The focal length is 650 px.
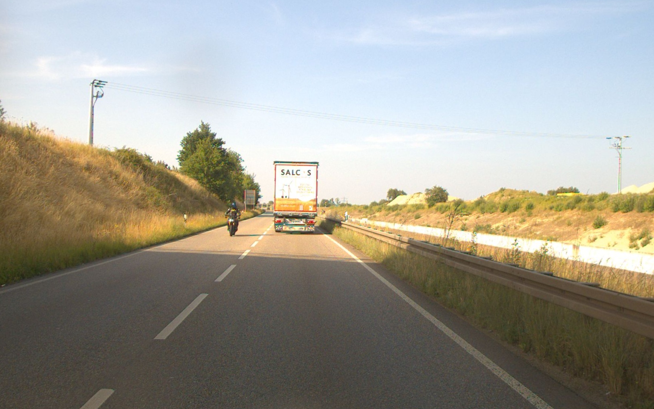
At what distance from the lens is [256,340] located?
24.8 feet

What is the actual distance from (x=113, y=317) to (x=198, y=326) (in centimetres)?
153

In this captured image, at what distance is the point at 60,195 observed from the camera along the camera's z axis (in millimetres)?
30402

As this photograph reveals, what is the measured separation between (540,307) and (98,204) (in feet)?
103

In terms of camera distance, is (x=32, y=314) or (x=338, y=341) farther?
(x=32, y=314)

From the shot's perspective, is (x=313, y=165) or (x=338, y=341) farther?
(x=313, y=165)

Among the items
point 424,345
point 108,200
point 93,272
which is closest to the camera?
point 424,345

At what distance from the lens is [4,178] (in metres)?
25.1

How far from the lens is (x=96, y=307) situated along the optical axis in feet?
32.4

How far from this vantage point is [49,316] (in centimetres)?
918

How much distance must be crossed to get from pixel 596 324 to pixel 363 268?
388 inches

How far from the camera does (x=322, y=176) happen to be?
121ft

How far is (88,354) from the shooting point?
265 inches

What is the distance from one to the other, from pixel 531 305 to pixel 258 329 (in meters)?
3.43

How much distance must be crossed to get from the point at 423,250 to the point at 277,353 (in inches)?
320

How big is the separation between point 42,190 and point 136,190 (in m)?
18.4

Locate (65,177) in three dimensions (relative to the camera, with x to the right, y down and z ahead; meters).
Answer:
(-13.95, -1.39, 34.48)

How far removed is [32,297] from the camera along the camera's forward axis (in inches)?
431

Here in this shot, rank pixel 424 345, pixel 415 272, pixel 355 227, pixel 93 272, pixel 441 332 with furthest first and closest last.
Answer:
pixel 355 227
pixel 93 272
pixel 415 272
pixel 441 332
pixel 424 345

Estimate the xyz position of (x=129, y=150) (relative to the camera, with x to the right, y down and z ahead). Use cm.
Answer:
(-1860, -480, 6076)

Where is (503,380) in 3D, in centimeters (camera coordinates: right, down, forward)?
(160, 153, 597)

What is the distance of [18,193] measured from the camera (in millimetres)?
24537

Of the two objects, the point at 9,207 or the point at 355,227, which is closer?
the point at 9,207
